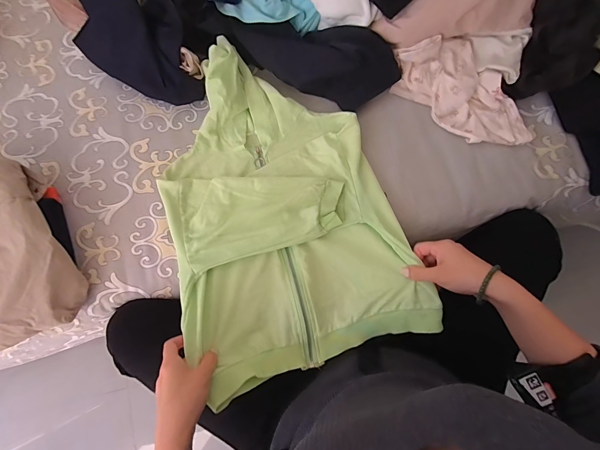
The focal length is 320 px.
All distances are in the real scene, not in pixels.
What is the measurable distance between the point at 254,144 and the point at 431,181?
32.1 cm

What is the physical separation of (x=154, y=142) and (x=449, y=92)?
53.8 cm

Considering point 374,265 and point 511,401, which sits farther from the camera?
point 374,265

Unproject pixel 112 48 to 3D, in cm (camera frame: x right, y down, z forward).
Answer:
(-34.1, -32.1, 57.9)

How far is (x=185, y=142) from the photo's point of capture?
587 mm

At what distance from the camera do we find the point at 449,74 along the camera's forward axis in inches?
22.24

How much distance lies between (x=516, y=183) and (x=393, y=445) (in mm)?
482

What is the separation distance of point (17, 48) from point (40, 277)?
49.9 centimetres

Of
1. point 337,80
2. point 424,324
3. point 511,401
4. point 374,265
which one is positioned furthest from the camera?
point 337,80

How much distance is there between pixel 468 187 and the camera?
0.547 meters

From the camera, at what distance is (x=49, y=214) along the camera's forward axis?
52.6cm

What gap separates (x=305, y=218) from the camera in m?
0.535

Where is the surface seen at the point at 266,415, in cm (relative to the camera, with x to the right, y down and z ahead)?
(-5.4, 30.7, 51.5)

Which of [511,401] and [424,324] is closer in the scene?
[511,401]

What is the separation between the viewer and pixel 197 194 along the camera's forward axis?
554mm

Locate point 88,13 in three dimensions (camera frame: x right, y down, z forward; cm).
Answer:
(-37.6, -37.6, 56.6)

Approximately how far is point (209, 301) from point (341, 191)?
277 millimetres

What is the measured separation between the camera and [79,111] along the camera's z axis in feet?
1.977

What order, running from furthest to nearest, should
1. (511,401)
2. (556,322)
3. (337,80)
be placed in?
(337,80) > (556,322) > (511,401)

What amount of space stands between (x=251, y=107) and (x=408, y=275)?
40.6 cm

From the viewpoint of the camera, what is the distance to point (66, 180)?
576mm

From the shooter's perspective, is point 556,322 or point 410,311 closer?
point 556,322

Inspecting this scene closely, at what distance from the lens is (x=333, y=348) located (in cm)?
48.9
